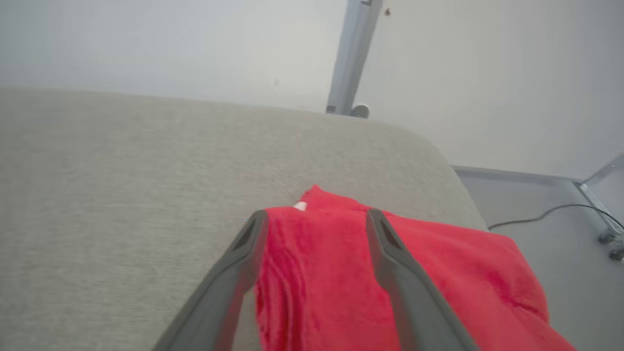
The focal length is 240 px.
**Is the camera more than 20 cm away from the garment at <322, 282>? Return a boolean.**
False

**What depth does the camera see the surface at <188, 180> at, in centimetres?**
Looks like 23.8 cm.

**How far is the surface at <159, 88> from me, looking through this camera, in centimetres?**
Looks like 46.4 cm.

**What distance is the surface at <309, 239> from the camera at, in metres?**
0.180 m from the camera.

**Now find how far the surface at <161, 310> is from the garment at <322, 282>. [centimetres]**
The distance is about 11.1 cm.

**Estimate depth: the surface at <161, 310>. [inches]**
The camera is 6.3 in from the surface at <161, 310>.

